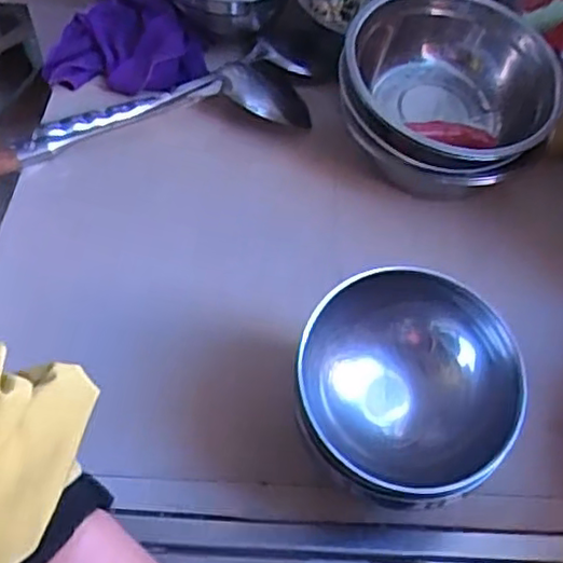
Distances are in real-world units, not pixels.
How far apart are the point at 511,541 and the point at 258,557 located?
168 millimetres

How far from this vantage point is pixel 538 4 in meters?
0.725

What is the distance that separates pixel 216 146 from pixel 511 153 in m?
0.268

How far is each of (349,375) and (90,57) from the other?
49.1 cm

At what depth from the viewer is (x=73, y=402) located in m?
0.304

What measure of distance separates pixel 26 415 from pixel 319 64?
56.7cm

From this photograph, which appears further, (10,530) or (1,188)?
(1,188)

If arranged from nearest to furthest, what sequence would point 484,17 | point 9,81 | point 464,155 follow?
point 464,155, point 484,17, point 9,81

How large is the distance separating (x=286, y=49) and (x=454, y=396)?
483mm

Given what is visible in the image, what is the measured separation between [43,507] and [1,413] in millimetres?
41

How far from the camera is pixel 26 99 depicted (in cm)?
116.6

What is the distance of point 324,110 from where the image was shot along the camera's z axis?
0.736m

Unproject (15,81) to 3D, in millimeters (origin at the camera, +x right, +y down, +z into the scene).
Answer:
(-437, -329, 1150)

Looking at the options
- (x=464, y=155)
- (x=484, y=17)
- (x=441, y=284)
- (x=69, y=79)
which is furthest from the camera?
(x=69, y=79)

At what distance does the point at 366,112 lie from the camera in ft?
1.867

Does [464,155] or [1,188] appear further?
[1,188]

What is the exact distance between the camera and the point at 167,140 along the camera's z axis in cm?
66.6

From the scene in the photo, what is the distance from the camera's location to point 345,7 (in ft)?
2.709

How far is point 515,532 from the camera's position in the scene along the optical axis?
46.3 cm

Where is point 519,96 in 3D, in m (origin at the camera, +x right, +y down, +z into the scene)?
(0.211, -0.164, 0.608)

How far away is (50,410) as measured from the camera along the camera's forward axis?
0.965 feet

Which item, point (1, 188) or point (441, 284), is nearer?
point (441, 284)

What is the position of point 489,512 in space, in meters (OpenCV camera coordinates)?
(0.141, 0.157, 0.469)
